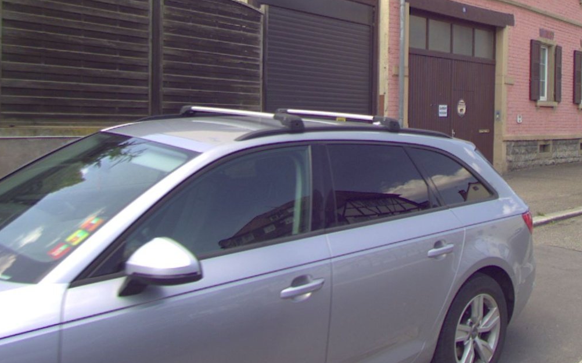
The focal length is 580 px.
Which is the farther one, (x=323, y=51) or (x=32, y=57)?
(x=323, y=51)

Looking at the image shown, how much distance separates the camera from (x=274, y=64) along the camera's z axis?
350 inches

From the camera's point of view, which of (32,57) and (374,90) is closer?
(32,57)

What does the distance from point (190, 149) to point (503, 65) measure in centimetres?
1276

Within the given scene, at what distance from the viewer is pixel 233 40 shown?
26.3 ft

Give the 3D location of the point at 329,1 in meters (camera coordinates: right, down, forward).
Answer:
(0.67, -2.99, 9.67)

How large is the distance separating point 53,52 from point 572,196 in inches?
330

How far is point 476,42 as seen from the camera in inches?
515

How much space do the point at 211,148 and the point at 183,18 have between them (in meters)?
5.56

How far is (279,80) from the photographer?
9.05 meters

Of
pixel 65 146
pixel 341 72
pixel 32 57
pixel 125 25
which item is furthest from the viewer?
pixel 341 72

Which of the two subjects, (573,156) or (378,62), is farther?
(573,156)

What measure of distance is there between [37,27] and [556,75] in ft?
45.4

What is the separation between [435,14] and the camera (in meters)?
11.8

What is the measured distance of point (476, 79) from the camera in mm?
13088

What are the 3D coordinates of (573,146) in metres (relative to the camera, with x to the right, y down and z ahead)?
(8.35, -0.98, 16.55)

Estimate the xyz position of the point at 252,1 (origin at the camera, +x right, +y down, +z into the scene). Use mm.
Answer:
(-570, -2597, 8467)

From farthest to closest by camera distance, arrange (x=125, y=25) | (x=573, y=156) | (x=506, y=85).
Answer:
(x=573, y=156) → (x=506, y=85) → (x=125, y=25)

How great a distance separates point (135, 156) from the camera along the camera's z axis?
8.45ft

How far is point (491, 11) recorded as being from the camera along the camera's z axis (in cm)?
1294

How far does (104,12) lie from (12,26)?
1036 mm

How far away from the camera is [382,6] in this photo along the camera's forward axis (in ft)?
34.6

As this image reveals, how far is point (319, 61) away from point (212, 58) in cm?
237
